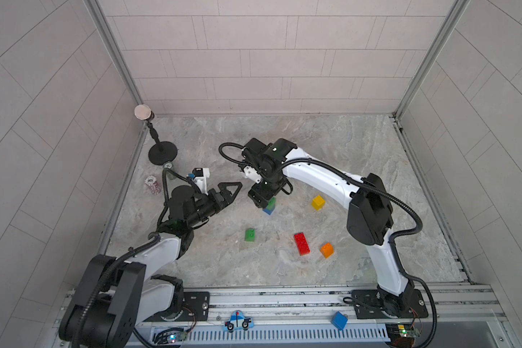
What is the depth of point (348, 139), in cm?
112.9
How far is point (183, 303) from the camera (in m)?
0.730
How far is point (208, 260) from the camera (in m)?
0.817
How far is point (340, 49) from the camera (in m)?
1.002
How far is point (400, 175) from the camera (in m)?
1.010
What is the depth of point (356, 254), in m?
0.831
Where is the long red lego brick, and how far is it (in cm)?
(300, 239), 84.2 cm
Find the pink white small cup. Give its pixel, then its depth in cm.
(155, 189), 93.4 cm
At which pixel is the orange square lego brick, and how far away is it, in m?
(327, 250), 0.822 m
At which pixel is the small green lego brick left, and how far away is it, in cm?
(249, 235), 84.6 cm
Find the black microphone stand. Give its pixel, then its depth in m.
(164, 153), 1.060 m
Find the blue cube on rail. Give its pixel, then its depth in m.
(339, 320), 0.700 m
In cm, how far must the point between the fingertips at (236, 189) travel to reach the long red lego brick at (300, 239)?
25.8
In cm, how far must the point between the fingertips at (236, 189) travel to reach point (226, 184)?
8.4
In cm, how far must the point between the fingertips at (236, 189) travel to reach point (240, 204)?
12.8
